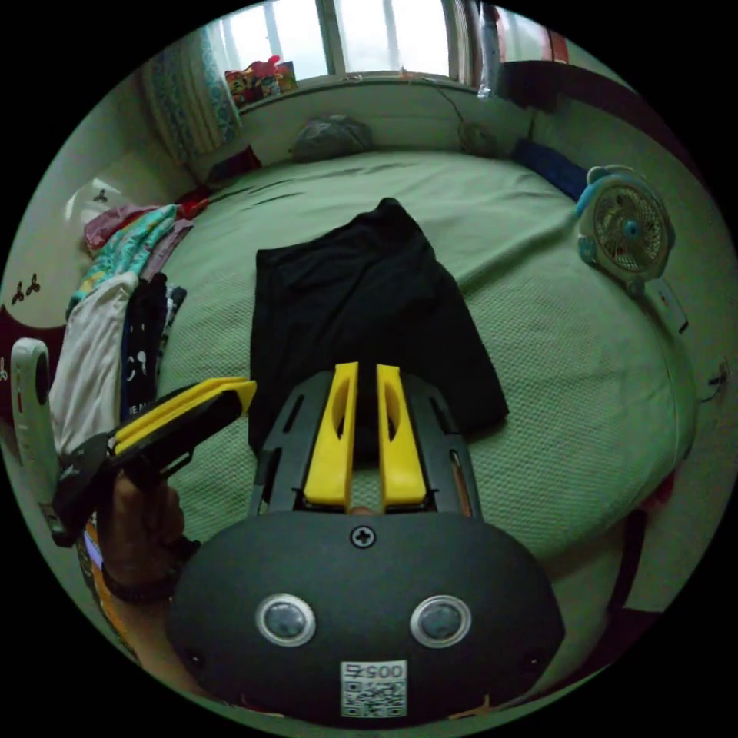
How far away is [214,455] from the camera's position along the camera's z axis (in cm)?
27.1

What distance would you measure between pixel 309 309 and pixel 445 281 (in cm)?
22.6

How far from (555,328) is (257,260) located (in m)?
0.602

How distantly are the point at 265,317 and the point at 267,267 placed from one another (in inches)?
5.24

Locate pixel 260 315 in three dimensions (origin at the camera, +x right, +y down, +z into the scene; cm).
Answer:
(-19.8, -10.6, 34.5)

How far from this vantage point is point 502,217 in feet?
1.432

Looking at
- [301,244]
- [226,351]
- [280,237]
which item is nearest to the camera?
[226,351]

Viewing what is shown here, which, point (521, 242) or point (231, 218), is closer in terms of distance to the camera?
point (521, 242)

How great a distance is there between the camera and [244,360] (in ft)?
1.055

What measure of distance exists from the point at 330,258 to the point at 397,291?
15.9 cm

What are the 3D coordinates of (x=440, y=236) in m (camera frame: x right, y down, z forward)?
(0.147, -0.302, 0.401)

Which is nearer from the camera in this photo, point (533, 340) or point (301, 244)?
point (533, 340)

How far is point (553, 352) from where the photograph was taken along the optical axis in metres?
0.278

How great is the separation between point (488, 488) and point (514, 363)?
0.181 m

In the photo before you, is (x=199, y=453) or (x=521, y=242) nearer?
(x=199, y=453)

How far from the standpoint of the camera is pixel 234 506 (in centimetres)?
24.3

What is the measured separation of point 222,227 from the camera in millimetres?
575

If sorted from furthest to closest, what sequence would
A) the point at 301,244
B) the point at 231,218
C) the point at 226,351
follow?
the point at 231,218, the point at 301,244, the point at 226,351

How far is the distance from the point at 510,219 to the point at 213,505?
918mm

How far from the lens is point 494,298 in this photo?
0.324 meters

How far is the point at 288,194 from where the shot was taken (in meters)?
0.607

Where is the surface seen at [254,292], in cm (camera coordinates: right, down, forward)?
(-23.8, -16.6, 37.7)

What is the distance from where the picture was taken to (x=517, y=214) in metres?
0.456
